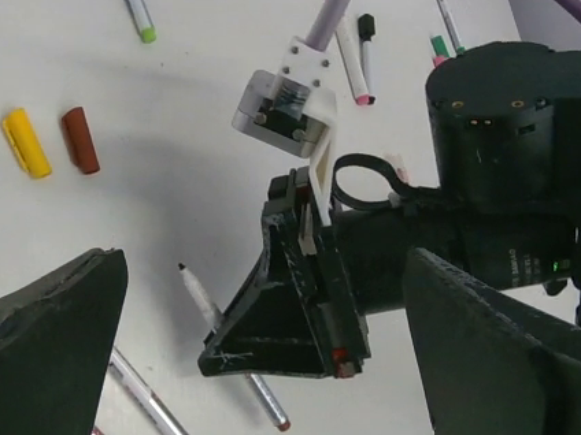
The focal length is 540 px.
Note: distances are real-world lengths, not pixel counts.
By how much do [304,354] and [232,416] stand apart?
8.7 cm

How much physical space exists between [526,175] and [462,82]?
0.046 meters

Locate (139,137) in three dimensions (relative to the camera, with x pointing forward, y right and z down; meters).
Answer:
(0.358, -0.103, -0.054)

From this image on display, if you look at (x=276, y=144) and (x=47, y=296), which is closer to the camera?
(x=47, y=296)

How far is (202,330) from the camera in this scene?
13.84 inches

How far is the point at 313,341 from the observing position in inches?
11.54

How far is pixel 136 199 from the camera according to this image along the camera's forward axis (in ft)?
1.132

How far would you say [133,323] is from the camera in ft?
1.060

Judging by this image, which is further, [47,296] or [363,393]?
[363,393]

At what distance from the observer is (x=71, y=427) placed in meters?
0.111

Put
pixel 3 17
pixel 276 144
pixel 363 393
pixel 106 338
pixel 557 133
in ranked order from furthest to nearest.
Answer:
pixel 363 393 > pixel 3 17 > pixel 276 144 > pixel 557 133 > pixel 106 338

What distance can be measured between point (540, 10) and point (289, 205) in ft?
2.573

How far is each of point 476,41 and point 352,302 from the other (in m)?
0.589

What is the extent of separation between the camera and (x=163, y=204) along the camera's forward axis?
357 mm

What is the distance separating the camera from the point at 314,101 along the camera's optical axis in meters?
0.233

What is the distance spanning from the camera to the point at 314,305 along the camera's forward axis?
271mm

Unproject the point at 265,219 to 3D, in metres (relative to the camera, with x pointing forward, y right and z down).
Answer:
(0.260, -0.012, 0.001)

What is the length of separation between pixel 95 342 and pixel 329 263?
0.477ft

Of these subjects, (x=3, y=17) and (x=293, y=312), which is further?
(x=3, y=17)

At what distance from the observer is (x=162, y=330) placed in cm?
33.4

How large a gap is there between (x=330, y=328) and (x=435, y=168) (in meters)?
0.348

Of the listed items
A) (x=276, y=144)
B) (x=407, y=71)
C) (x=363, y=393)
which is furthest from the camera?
(x=407, y=71)

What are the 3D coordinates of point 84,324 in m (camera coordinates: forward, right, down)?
(0.117, -0.046, 0.024)
